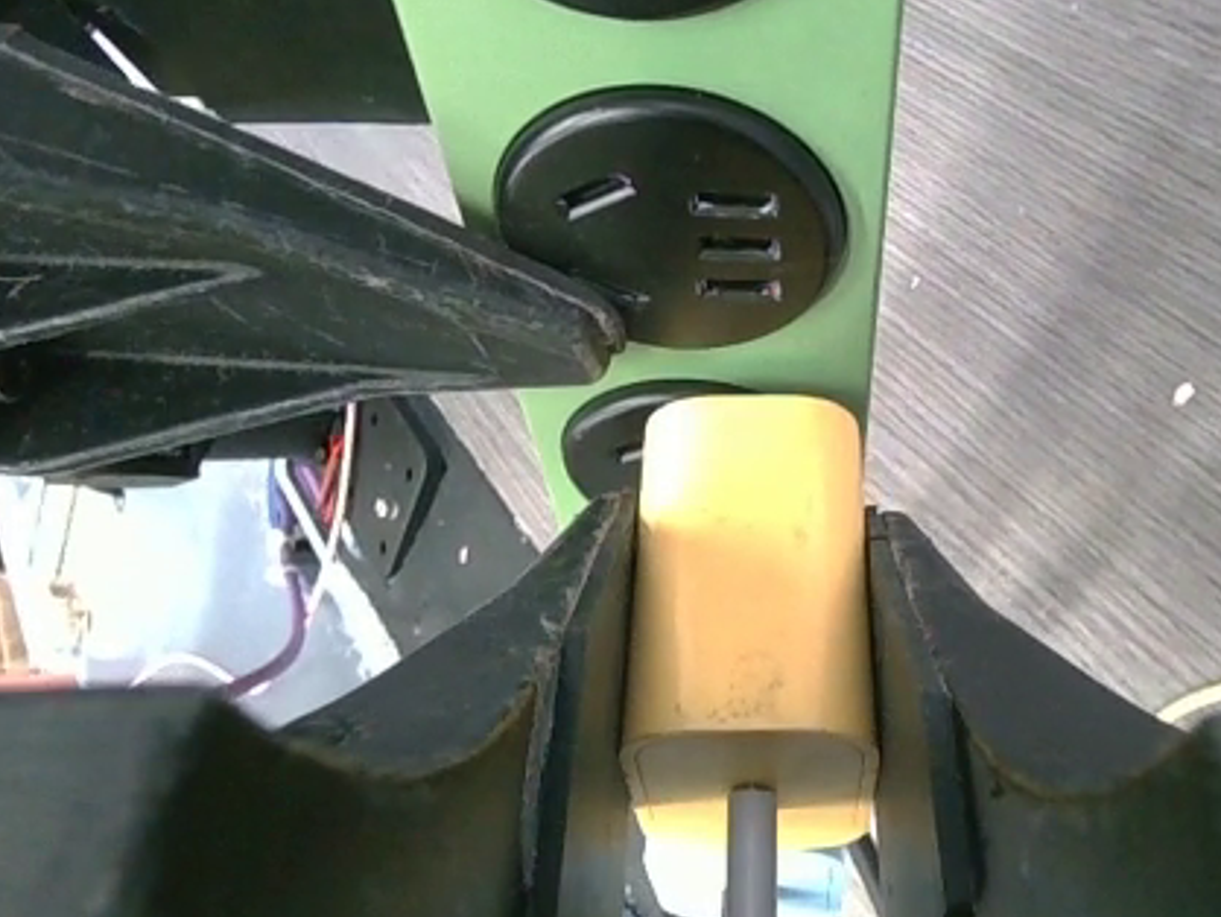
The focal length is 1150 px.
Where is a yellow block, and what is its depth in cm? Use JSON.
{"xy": [755, 594], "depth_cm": 12.1}
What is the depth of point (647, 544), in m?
0.127
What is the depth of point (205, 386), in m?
0.137
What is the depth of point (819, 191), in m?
0.115
